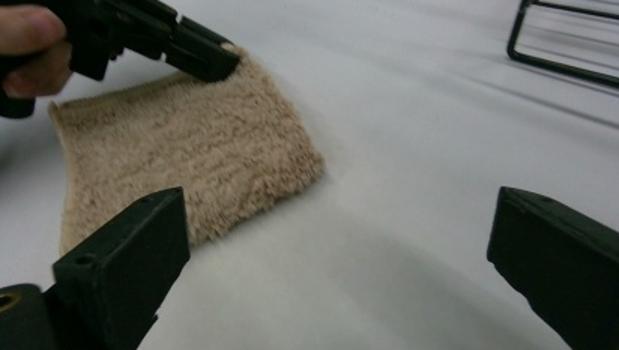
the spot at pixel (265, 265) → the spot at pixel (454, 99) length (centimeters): 13.1
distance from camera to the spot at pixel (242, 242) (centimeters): 15.4
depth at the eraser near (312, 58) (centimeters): Not in the image
